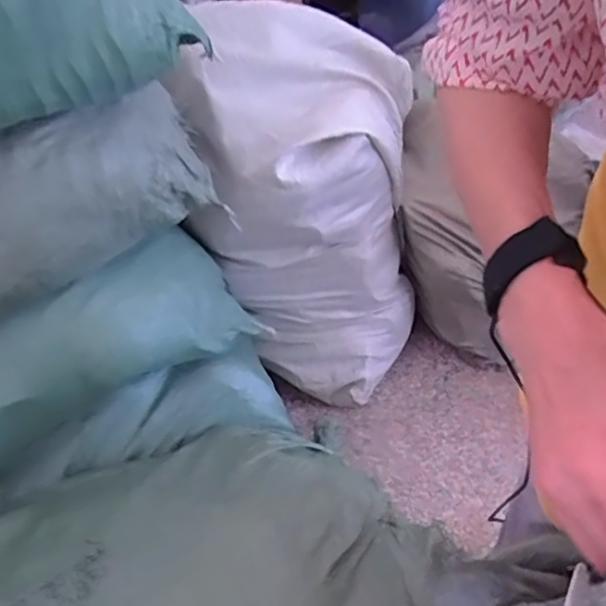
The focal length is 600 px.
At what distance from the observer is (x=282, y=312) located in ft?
4.287

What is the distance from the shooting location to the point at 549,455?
0.888 feet

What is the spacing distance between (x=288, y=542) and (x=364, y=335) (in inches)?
22.05

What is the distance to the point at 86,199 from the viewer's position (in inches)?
32.25

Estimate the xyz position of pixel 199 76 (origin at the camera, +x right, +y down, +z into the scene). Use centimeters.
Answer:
(-17.5, -38.6, 107.9)

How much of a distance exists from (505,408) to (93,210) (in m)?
0.998

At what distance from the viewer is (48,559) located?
0.808 m

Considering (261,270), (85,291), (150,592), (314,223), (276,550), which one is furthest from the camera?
(261,270)

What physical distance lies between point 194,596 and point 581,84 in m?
0.704

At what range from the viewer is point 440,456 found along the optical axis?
1.280m

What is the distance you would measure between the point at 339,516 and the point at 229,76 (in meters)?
0.761

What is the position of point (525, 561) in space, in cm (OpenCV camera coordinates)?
(22.2, 25.9, 57.3)

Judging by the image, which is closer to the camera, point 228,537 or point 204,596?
point 204,596

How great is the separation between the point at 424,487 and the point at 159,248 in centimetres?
71.2

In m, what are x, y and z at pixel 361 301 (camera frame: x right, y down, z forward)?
(0.126, -0.002, 1.281)

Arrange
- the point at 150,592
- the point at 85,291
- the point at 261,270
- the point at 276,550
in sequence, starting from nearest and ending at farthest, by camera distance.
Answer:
1. the point at 150,592
2. the point at 276,550
3. the point at 85,291
4. the point at 261,270

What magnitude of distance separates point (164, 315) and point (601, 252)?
70.7 centimetres

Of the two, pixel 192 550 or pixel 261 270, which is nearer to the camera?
pixel 192 550

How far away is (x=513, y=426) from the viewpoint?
1.334m

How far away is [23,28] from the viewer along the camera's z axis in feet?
2.238

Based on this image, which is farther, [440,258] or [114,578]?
[440,258]

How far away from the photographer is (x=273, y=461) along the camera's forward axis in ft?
3.258

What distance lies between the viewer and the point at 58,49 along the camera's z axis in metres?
0.748
